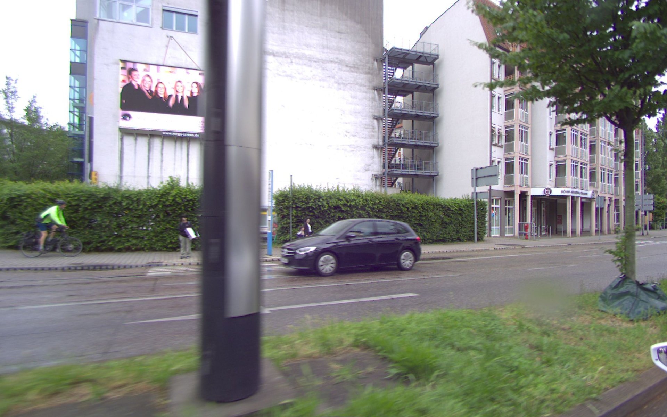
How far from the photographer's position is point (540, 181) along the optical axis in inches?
1227

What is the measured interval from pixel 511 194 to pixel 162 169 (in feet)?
103

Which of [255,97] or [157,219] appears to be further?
[157,219]

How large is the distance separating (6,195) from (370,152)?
27214 millimetres

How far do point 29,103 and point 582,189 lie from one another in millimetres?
51248

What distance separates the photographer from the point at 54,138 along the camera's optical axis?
31.3 metres

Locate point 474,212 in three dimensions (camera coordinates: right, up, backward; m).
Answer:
(9.37, -0.07, -23.11)

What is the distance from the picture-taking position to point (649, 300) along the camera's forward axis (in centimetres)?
463

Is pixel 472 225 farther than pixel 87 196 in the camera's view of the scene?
Yes

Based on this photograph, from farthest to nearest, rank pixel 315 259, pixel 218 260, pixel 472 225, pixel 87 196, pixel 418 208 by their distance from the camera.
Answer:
1. pixel 472 225
2. pixel 418 208
3. pixel 87 196
4. pixel 218 260
5. pixel 315 259

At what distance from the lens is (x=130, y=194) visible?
14038 mm

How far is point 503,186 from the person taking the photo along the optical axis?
100 feet

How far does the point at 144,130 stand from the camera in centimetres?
2889

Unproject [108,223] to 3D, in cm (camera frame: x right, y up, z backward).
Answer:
(-915, -50, -1376)

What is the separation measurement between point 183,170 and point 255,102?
3026 cm

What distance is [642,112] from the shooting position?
526cm

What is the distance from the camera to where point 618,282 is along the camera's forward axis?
5.06m

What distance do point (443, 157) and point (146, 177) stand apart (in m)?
27.6

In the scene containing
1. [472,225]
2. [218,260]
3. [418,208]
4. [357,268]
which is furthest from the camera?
[472,225]

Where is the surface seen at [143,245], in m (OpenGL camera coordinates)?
(-7.99, -1.38, -14.18)

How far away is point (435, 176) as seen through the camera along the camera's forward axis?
117 ft

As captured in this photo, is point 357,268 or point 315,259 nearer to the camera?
point 315,259

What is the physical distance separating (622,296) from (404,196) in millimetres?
14779
